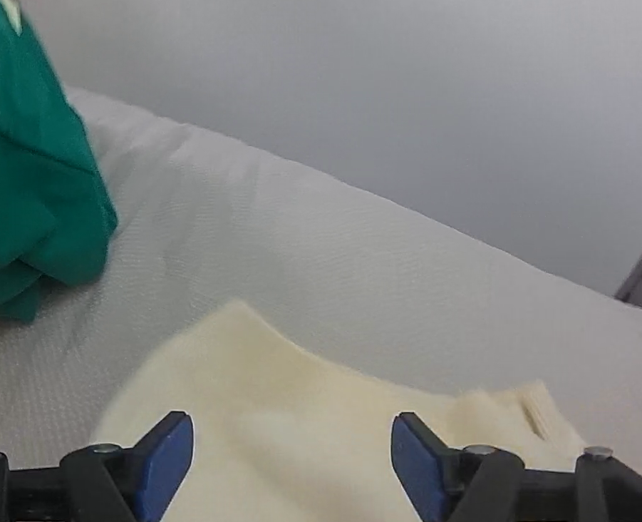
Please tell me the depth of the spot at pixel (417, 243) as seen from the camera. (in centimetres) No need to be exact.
Somewhere near 70 cm.
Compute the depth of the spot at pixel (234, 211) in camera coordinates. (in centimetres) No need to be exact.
That's 58 cm.
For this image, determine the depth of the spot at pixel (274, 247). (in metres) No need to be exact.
0.55 m or so.
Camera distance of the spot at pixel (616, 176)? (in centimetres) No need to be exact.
It's roughly 160 cm from the lens.
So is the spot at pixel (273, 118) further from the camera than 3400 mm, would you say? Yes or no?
No
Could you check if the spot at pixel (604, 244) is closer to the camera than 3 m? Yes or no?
Yes
